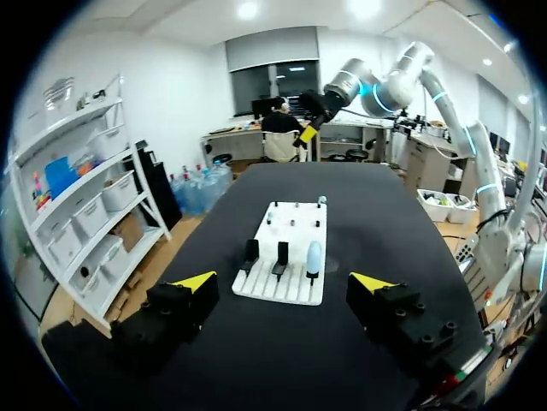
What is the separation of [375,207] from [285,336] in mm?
413

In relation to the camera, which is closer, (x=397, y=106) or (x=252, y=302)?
(x=252, y=302)

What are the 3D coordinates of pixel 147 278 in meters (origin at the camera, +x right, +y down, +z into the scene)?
(-1.171, 0.605, 1.156)

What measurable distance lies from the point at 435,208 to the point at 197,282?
185.3 cm

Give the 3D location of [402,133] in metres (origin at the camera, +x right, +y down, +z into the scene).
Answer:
(1.440, -0.909, 1.667)

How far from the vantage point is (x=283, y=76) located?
2360mm

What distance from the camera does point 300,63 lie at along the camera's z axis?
2.177m

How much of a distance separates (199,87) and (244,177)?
2.539 m

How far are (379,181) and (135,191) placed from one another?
166.8 centimetres

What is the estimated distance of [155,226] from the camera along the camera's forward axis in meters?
1.589

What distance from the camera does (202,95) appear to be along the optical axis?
89.34 inches

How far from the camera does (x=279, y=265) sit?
31.2 centimetres

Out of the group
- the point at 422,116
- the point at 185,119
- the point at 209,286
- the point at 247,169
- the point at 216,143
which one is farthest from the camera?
the point at 216,143

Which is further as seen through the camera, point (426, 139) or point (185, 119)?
point (185, 119)

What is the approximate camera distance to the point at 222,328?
231 mm

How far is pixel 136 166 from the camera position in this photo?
111.7 centimetres

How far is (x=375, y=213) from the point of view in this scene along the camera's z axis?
0.446 m

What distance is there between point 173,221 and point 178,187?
38.7 centimetres

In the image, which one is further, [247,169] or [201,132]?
[201,132]

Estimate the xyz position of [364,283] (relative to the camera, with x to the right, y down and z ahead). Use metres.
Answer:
(0.047, 0.043, 0.089)

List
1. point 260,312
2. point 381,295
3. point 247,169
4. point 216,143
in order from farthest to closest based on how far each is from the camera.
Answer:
point 216,143
point 247,169
point 260,312
point 381,295

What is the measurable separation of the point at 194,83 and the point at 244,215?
9.032ft

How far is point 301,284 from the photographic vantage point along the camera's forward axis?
0.291 m
